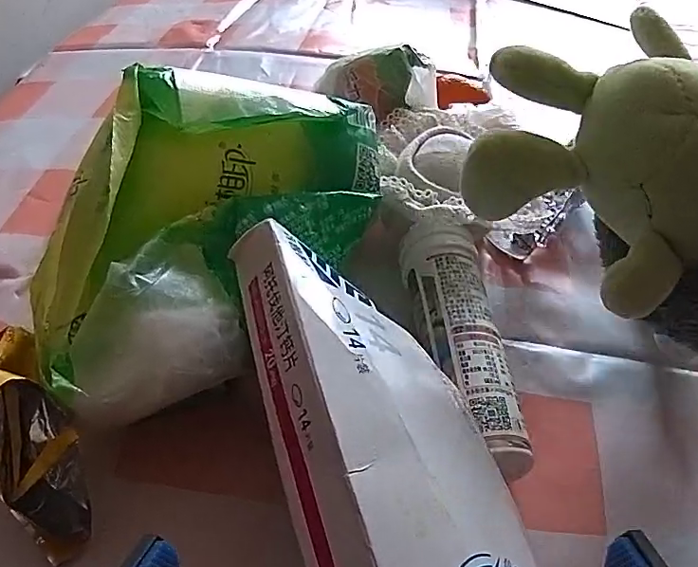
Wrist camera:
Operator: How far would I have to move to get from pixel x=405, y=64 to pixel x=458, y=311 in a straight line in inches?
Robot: 5.4in
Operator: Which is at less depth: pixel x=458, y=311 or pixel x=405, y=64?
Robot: pixel x=458, y=311
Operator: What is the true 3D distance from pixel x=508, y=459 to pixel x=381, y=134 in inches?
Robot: 6.3in
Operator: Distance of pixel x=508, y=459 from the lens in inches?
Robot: 6.5in
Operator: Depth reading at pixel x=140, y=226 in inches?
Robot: 6.9in
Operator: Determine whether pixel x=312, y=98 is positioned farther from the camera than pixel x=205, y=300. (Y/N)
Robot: Y
